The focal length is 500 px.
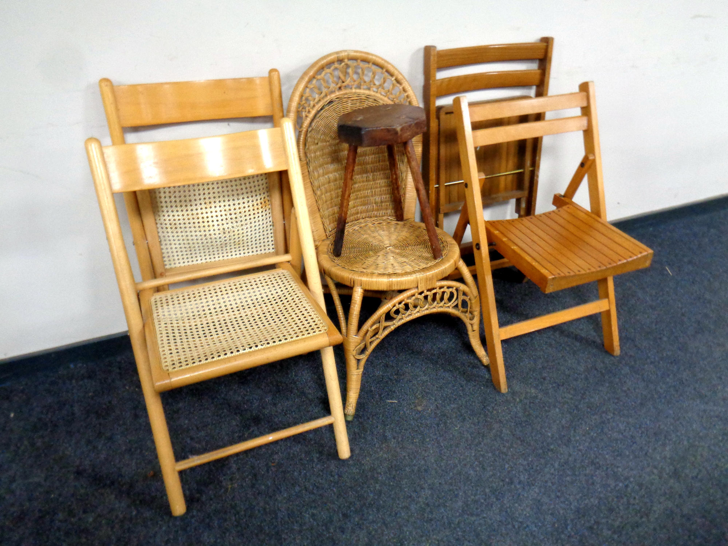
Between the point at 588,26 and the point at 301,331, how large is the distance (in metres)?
1.72

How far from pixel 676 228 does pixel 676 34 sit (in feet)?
3.12

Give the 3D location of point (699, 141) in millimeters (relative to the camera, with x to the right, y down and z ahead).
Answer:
(1698, -667, 2518)

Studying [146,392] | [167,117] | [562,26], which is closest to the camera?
[146,392]

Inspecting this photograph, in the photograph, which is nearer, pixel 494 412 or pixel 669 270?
pixel 494 412

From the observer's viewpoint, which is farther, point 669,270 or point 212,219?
point 669,270

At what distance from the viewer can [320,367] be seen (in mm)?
1723

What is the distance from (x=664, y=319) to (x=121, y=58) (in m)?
2.07

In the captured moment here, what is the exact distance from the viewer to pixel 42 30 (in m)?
1.33

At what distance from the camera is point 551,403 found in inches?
60.7

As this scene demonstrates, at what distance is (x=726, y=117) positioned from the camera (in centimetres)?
252

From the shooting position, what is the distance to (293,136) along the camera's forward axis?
1214mm

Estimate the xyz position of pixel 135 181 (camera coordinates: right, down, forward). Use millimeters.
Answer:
(-520, -209, 1132)

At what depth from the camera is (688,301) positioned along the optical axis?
2006 mm

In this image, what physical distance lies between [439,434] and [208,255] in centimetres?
88

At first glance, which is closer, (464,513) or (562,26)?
(464,513)

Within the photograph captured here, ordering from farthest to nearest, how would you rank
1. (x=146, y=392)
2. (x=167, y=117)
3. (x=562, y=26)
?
1. (x=562, y=26)
2. (x=167, y=117)
3. (x=146, y=392)

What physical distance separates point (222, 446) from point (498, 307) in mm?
1165

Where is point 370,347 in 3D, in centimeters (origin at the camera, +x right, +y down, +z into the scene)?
(2, 22, 147)

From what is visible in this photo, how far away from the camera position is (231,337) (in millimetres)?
1155

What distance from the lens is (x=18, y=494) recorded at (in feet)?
4.33

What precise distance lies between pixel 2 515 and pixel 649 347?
2.03 meters

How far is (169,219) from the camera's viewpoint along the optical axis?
146cm
